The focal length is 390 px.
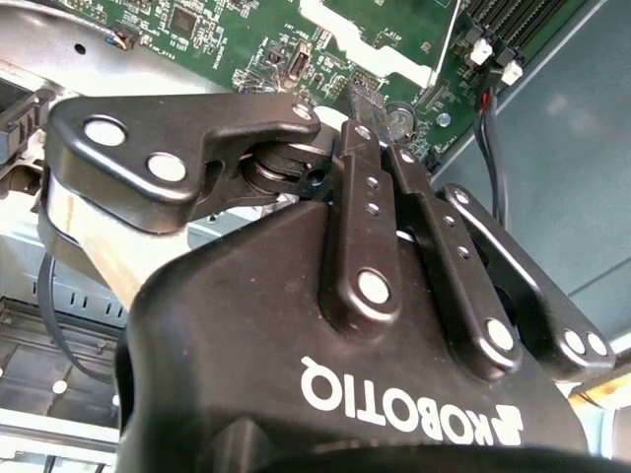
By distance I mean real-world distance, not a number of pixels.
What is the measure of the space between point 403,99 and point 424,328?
0.18 meters

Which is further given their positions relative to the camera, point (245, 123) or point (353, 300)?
point (245, 123)

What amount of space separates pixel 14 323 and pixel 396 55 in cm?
24.2

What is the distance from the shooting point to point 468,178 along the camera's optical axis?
216 mm

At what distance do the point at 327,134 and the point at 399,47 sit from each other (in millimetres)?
114

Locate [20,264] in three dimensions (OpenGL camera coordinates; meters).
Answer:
(-0.146, -0.014, -0.192)

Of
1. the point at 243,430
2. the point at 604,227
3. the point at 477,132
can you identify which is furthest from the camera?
the point at 477,132

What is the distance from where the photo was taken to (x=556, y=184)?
0.537 ft

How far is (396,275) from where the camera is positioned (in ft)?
0.23

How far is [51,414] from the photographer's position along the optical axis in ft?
0.65

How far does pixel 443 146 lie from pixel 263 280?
8.05 inches

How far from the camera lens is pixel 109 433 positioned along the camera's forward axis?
176 mm

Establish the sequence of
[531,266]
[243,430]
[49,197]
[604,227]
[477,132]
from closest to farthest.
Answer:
[243,430] < [49,197] < [531,266] < [604,227] < [477,132]

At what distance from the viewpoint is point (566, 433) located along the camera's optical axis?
2.65 inches

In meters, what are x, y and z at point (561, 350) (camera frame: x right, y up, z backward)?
(0.051, -0.024, -0.080)

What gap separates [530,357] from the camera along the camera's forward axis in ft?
0.26

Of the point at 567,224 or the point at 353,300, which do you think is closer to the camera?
the point at 353,300

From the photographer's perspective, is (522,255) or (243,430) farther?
(522,255)

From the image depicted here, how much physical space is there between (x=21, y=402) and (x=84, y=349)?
38mm

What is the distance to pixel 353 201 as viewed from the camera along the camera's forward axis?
0.265 ft

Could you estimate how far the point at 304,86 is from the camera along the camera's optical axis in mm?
213

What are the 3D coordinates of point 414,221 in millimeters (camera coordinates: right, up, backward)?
(24, 3, -94)
